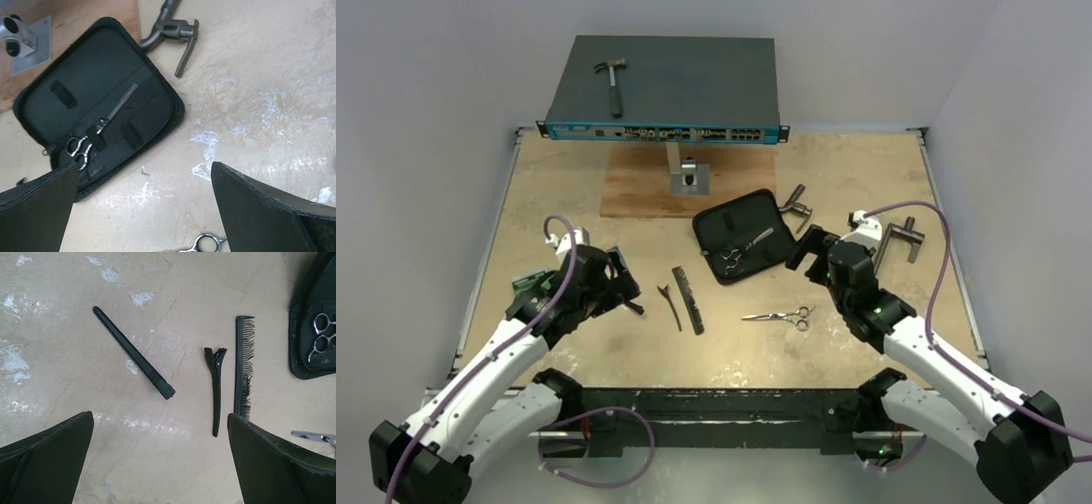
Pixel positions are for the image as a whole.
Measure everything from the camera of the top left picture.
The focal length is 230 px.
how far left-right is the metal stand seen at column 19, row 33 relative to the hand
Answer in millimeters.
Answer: Around 215 millimeters left.
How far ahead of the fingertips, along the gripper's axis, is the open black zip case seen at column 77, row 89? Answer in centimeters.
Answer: The open black zip case seen at column 77, row 89 is 18.8 centimeters ahead.
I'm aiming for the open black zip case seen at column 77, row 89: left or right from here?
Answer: I'd say left.
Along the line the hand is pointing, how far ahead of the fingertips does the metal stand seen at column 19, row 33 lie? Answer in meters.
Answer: Looks like 0.303 meters.
